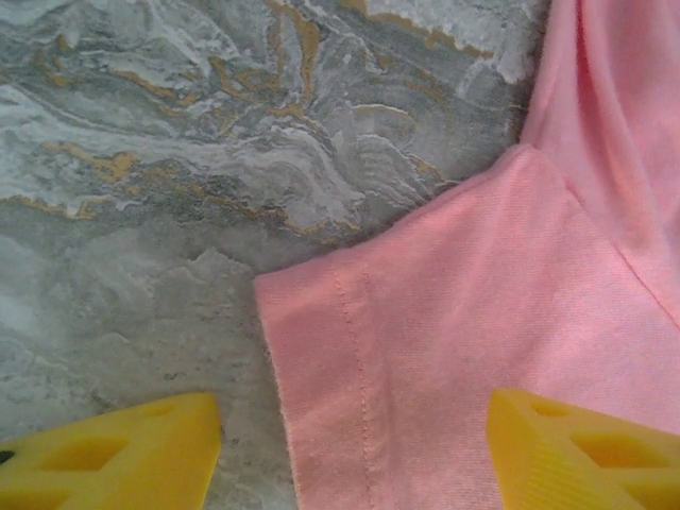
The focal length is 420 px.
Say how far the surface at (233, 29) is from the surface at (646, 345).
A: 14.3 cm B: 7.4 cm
A: 14.3 cm

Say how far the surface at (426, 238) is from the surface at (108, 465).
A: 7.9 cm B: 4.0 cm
A: 7.9 cm

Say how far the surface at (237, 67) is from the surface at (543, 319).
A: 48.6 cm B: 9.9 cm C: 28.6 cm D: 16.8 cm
B: 9.9 cm

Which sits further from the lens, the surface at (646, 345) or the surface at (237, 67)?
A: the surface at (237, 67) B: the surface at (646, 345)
B: the surface at (646, 345)

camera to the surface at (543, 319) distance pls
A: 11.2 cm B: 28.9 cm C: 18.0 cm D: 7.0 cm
A: 11.2 cm

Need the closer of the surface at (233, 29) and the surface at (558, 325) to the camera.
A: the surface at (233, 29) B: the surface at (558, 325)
A: the surface at (233, 29)

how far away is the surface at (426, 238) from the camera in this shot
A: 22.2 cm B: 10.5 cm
B: 10.5 cm

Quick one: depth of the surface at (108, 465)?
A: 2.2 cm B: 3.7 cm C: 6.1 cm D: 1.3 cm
C: 6.1 cm

